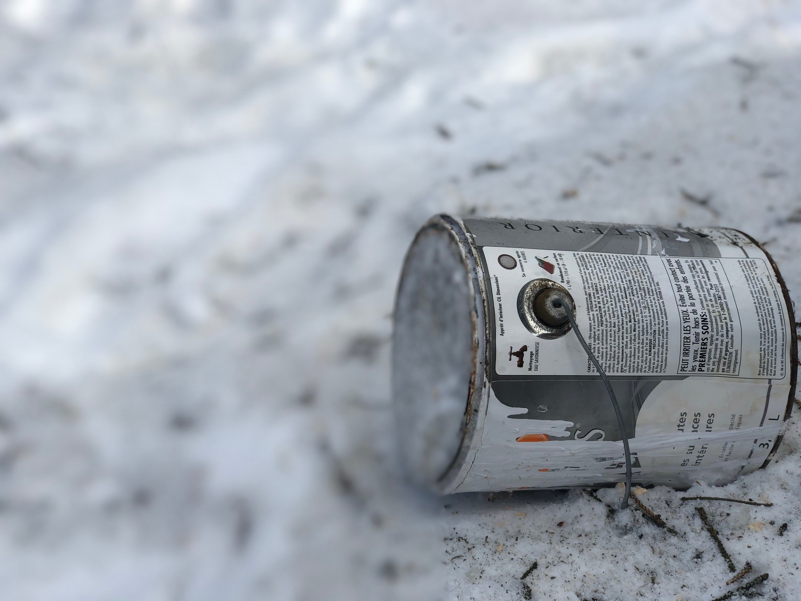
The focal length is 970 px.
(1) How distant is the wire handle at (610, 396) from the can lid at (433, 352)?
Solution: about 114 mm
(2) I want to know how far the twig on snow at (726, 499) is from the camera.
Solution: about 595 mm
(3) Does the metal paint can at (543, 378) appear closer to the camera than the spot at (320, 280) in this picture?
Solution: yep
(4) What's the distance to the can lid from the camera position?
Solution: about 605 mm
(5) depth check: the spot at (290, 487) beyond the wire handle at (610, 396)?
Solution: yep
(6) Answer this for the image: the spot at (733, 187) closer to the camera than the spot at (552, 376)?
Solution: nope
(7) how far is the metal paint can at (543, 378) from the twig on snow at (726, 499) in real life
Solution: about 148 mm
